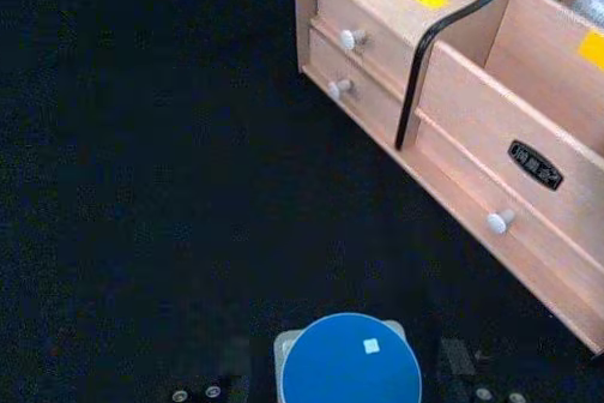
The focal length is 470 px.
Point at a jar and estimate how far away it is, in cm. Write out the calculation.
Position in the image: (351, 380)
Edge pixels: (275, 392), (422, 383)
Size in the image = √((422 − 275)² + (392 − 383)²) = 147 px
True size ≈ 5.6 cm
Distance from the camera = focal length × true size ÷ size in the image = 470 × 5.6 ÷ 147 = 17.9 cm
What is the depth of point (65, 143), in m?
0.31
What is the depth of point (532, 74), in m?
0.27
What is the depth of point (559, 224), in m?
0.23
